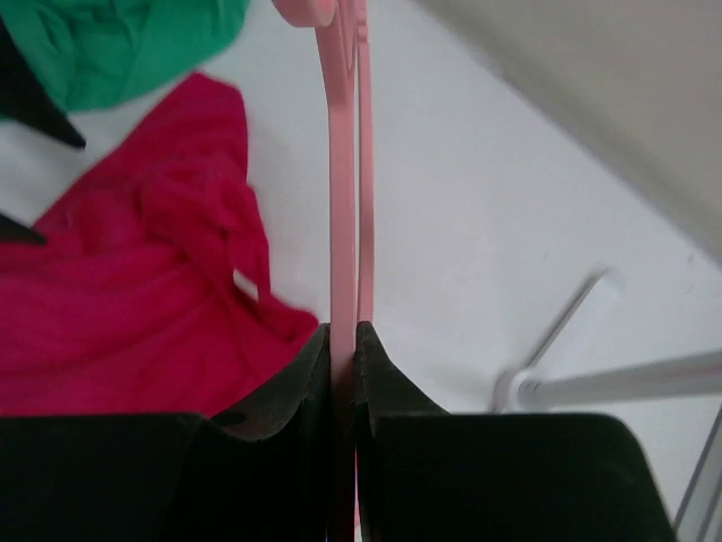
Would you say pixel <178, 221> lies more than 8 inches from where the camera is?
yes
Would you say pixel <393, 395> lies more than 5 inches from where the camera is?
no
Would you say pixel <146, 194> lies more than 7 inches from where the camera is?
yes
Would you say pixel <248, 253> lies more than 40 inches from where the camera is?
no
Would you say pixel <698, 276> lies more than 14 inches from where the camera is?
yes
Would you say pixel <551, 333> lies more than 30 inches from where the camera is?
no
